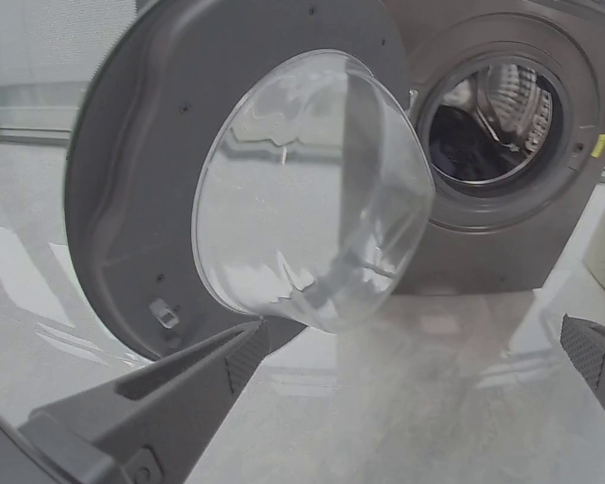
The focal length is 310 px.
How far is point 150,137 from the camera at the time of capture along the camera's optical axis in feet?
0.60

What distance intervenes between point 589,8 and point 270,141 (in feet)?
1.81

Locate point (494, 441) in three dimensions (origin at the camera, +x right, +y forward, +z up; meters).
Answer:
(0.332, 0.498, -0.420)

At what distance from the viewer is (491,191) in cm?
57.7

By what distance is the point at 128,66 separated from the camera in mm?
163

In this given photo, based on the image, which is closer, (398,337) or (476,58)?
(476,58)

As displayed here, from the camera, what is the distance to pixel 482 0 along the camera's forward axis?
1.030 feet

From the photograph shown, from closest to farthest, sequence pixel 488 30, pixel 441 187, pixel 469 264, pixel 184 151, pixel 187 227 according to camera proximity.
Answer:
1. pixel 184 151
2. pixel 187 227
3. pixel 488 30
4. pixel 441 187
5. pixel 469 264

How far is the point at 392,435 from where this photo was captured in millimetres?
552

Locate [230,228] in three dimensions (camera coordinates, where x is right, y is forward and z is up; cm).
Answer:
(-5.8, 25.9, 1.0)

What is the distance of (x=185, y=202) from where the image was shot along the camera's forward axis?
0.23m

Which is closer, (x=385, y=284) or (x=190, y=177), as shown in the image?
(x=190, y=177)

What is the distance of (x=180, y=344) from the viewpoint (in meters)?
0.28

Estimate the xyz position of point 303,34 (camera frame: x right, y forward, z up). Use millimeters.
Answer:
(-8, 218, 163)

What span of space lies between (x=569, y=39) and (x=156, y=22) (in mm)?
587

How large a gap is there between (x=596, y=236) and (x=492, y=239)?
19.40 inches

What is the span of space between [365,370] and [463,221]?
0.39m

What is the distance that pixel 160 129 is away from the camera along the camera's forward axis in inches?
7.21

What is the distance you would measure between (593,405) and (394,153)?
0.73 m

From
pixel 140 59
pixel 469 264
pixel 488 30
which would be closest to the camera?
pixel 140 59

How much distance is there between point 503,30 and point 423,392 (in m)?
0.71

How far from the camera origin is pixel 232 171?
0.24 m

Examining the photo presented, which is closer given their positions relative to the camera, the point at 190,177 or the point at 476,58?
the point at 190,177
